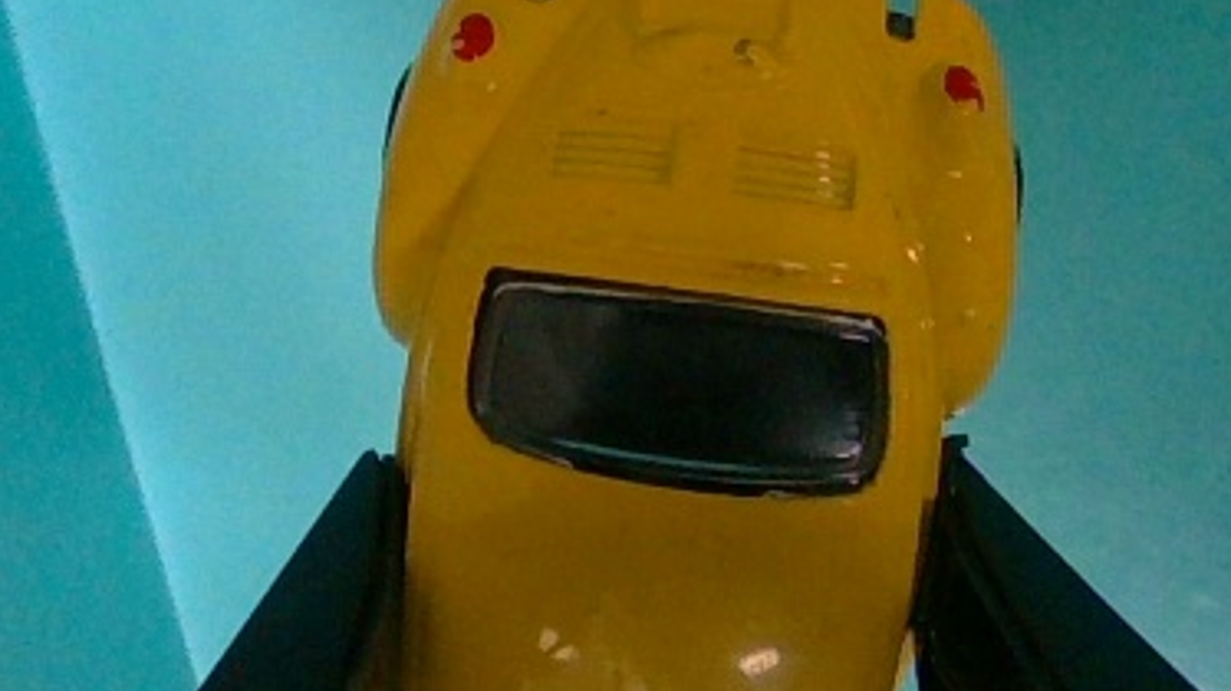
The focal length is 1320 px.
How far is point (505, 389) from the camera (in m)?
0.083
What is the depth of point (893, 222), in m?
0.084
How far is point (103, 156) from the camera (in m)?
0.257
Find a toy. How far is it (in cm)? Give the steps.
Pixel: (686, 406)
Opposite edges: (404, 394), (939, 433)
Span in the image = √((939 − 404)² + (433 − 394)²) = 536 px
True span ≈ 3.4 cm
Distance from the camera = focal length × true span / span in the image = 1320 × 3.4 / 536 = 8.4 cm
